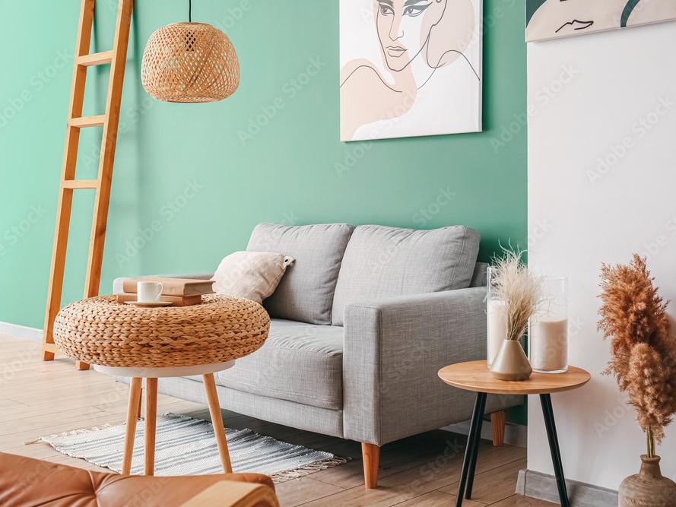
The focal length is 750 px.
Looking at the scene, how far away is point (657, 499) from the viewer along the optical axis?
199 centimetres

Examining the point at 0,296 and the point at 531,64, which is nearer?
the point at 531,64

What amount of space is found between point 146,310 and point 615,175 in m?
1.38

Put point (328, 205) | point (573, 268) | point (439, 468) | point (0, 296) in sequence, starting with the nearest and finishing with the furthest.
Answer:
point (573, 268)
point (439, 468)
point (328, 205)
point (0, 296)

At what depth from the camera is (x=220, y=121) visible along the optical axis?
4232 mm

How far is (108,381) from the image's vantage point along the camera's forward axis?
4.16 m

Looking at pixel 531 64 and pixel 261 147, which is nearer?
pixel 531 64

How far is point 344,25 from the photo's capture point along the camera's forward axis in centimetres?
355

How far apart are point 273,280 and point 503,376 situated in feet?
4.98

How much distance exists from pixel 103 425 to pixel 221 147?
171 cm

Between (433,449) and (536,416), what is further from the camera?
(433,449)

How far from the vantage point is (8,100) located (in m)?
5.63

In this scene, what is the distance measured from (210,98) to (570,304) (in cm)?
174

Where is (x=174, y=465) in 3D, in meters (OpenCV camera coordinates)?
(-0.60, 0.77, 2.72)

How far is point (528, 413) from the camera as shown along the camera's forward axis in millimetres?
2407

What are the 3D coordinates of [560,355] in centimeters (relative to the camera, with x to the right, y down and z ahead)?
(64, 29, 216)

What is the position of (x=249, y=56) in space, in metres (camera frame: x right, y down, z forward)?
(-0.48, -1.07, 4.06)

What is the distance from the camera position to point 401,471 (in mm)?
2674

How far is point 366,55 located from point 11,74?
3392mm

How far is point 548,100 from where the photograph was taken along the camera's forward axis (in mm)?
2322

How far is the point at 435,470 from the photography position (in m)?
2.68

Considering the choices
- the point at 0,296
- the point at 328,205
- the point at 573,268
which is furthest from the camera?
the point at 0,296

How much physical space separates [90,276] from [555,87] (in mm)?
3340
